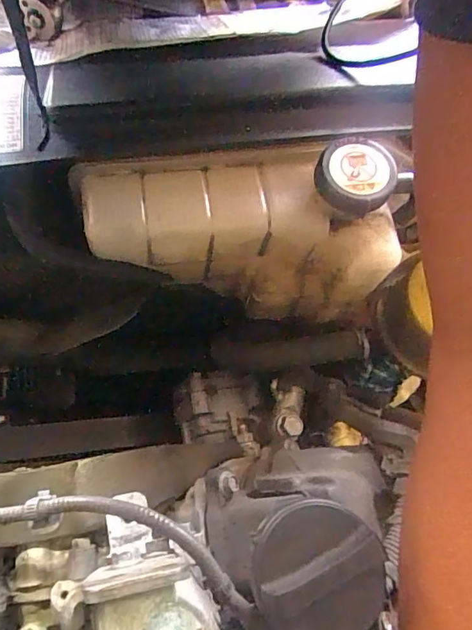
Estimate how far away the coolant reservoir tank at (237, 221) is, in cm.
35.3
